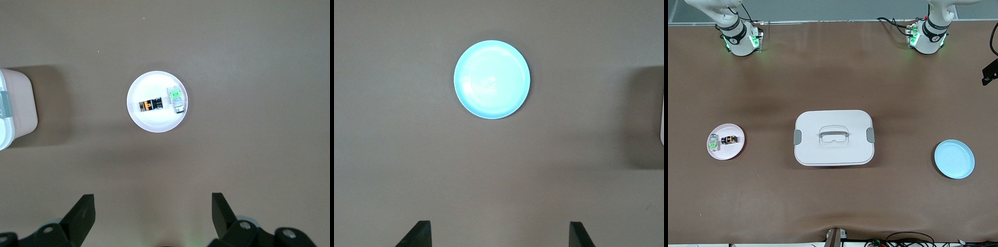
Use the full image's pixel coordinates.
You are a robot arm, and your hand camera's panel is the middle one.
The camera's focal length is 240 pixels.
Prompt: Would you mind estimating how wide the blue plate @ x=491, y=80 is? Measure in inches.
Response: 7.3 in

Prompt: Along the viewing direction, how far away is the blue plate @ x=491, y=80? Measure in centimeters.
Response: 57.4 cm

